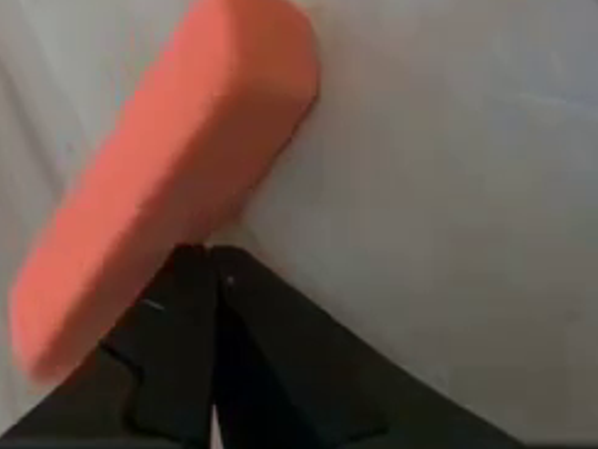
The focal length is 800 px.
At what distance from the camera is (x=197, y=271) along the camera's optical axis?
0.307 ft

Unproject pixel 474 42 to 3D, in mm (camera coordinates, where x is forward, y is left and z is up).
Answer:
(80, -16, 18)

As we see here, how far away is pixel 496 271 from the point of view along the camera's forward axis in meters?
0.082

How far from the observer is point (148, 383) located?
6.8 centimetres

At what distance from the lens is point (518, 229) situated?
81 millimetres

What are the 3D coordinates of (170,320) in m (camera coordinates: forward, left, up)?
(0.081, 0.013, -0.010)

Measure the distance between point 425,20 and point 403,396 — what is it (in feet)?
0.120

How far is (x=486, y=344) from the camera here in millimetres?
83

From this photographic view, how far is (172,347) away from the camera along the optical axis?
0.248ft

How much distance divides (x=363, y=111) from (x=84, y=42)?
0.129 feet

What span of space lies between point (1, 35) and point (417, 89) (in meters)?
0.061

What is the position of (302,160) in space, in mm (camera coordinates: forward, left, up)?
(89, 0, 7)

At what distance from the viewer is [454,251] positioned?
83 mm

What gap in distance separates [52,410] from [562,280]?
0.047 meters

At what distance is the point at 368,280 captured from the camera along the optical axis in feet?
0.285

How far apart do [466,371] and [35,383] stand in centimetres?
5.9

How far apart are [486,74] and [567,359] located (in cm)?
2.7

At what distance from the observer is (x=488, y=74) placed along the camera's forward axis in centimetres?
8.0
